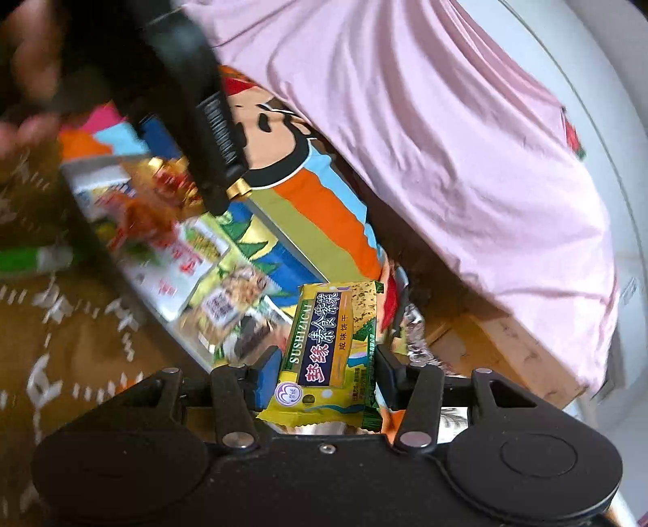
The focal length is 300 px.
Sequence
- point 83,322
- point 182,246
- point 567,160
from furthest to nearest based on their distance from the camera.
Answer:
point 567,160 > point 182,246 > point 83,322

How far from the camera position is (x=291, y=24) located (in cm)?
63.4

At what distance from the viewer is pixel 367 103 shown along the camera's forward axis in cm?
61.7

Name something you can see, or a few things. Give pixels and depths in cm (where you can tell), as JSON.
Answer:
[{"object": "brown patterned cloth", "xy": [73, 337], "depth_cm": 14.2}, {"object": "yellow cracker packet", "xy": [332, 349], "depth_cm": 13.5}, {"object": "green-and-white tube", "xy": [36, 260]}]

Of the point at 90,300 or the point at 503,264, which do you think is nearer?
the point at 90,300

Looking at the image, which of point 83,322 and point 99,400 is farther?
point 83,322

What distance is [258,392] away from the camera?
0.318 ft

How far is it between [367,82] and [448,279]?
555 mm

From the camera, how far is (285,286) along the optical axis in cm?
39.4

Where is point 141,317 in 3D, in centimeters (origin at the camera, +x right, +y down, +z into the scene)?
(-13.9, 2.8, 19.4)

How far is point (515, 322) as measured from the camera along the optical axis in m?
0.532

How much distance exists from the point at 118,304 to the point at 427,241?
560 millimetres

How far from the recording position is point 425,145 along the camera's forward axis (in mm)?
583

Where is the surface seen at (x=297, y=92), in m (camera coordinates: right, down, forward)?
(-0.069, -0.424, 0.590)

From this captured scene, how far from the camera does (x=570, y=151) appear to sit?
1.754 ft

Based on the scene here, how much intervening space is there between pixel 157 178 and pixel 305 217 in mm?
341

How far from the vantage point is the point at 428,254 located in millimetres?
907

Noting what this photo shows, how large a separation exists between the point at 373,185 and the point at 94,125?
20.67 inches
